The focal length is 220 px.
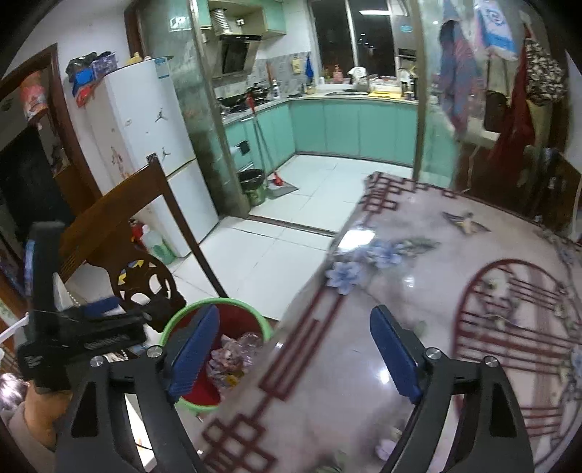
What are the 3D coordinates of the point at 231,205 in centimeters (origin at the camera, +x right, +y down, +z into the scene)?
(-51.1, -34.2, 185.4)

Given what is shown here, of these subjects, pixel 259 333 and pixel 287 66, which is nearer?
pixel 259 333

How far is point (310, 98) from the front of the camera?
85.82 inches

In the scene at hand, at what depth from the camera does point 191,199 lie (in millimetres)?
1552

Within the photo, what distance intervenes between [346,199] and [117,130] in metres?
1.793

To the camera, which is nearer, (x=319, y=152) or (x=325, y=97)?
(x=325, y=97)

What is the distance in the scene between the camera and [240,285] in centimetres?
134.1

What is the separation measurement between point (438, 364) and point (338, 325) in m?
0.241

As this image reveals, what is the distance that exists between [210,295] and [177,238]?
21.01 inches

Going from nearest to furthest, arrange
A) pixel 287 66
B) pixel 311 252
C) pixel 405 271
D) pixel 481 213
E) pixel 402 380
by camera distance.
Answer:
pixel 402 380
pixel 405 271
pixel 481 213
pixel 311 252
pixel 287 66

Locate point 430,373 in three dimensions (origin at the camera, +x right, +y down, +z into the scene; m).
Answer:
(0.053, 0.048, 0.063)

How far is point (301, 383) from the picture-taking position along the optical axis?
242 millimetres

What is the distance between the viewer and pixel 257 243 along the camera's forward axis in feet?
5.246

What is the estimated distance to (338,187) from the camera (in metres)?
2.018

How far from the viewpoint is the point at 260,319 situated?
400mm

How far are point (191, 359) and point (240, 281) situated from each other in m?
1.328

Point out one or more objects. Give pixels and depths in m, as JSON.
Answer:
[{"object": "table", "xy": [437, 291], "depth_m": 0.301}, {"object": "fridge", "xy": [146, 146], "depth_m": 1.077}, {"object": "small dark bin", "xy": [253, 186], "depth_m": 1.835}]

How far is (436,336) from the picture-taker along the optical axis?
0.250m
